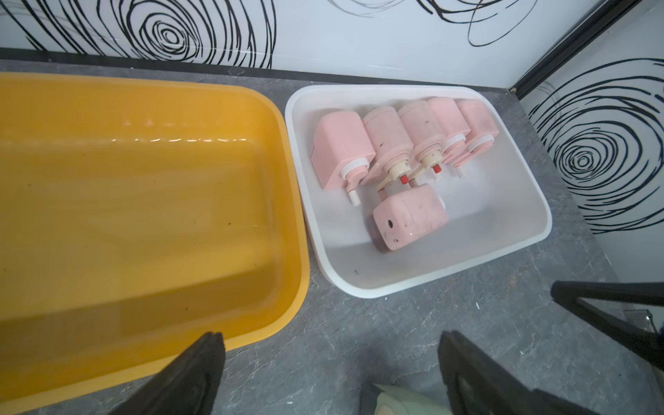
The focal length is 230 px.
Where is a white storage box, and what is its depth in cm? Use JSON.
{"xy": [499, 212], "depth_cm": 39.1}
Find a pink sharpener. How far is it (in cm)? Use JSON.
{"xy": [342, 151], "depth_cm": 26.1}
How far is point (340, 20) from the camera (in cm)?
37.1
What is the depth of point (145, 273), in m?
0.236
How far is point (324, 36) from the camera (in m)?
0.385
